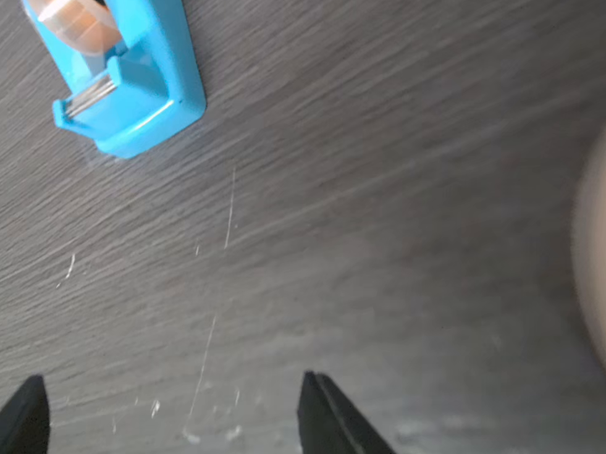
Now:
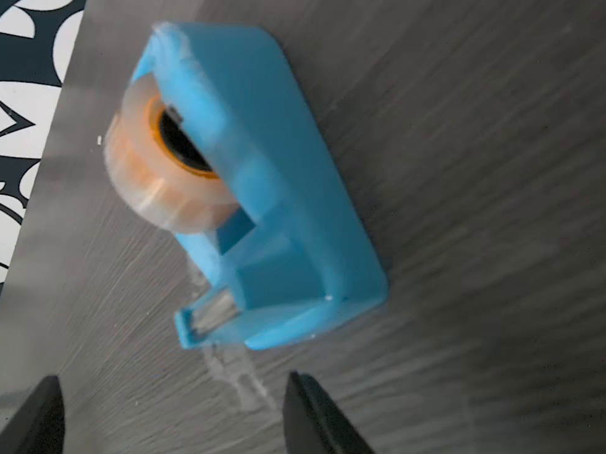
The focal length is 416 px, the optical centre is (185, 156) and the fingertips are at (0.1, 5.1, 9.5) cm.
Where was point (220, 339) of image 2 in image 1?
[86, 128]
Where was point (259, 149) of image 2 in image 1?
out of view
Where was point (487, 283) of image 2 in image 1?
[259, 99]
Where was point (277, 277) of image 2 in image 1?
[140, 74]
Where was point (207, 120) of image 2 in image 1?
out of view
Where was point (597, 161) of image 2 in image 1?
[322, 29]
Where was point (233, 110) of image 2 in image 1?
out of view
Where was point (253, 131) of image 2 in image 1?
out of view
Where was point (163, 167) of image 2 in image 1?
out of view
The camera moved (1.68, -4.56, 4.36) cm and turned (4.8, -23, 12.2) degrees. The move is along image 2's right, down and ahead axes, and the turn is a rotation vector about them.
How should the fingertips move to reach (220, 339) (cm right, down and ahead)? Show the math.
In image 1: (86, 128)
Lens distortion: small, but non-square pixels can throw off triangulation
Estimated depth ≈ 12.3 cm
Right of the camera ≈ 1.0 cm
Down from the camera ≈ 5.0 cm
From the fingertips = (right, down, depth) − fingertips = (1.0, 5.0, 12.3) − (0.1, 5.1, 9.5) = (0.9, -0.1, 2.8) cm
Between the fingers? no
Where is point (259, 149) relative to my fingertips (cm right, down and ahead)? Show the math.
In image 1: out of view, so can't triangulate
Estimated depth ≈ 11.6 cm
Right of the camera = (x − centre x) × depth / focal length = (259 − 185) × 11.6 / 416 = 2.1 cm
Down from the camera = (y − centre y) × depth / focal length = (149 − 156) × 11.6 / 416 = -0.2 cm
From the fingertips = (right, down, depth) − fingertips = (2.1, -0.2, 11.6) − (0.1, 5.1, 9.5) = (2.0, -5.3, 2.1) cm
Between the fingers? no
